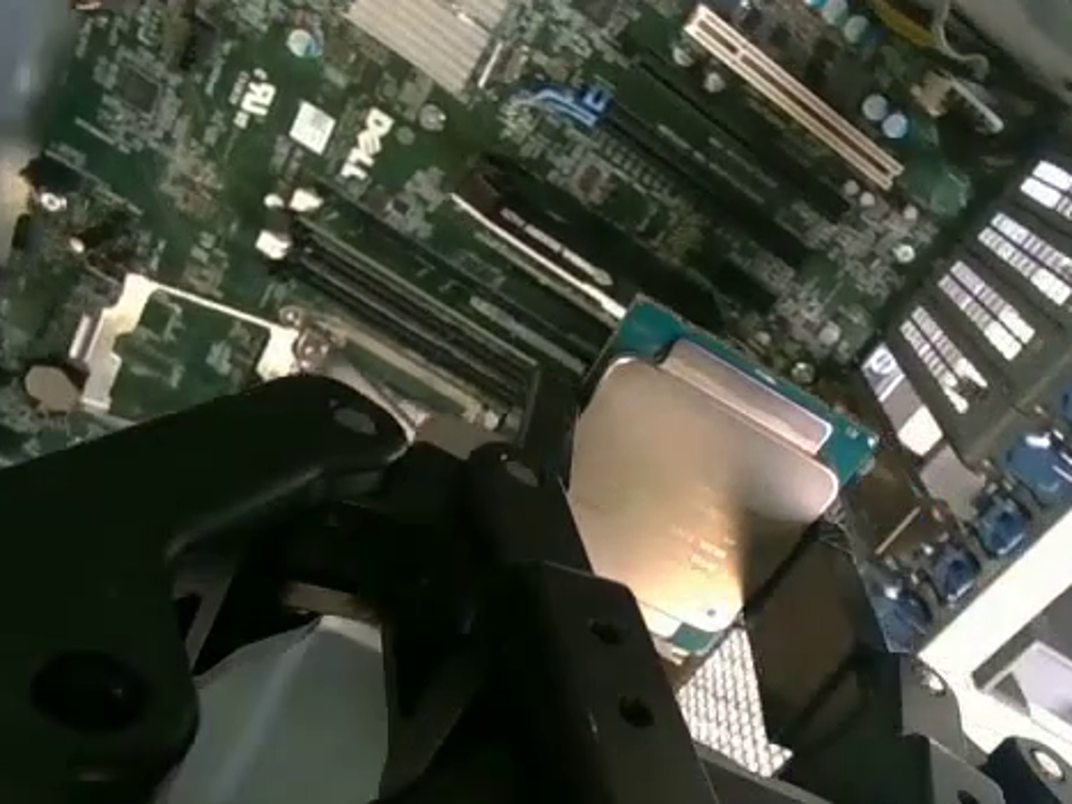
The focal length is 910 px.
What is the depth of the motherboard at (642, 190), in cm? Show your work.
True size ≈ 35.4 cm
Opposite edges: (24, 217), (1010, 174)
Apparent size = √((1010 - 24)² + (217 - 174)²) = 987 px
Distance from the camera = focal length × true size / apparent size = 910 × 35.4 / 987 = 32.6 cm
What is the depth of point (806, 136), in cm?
31.1
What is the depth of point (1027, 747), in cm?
11.2
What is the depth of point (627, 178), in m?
0.321
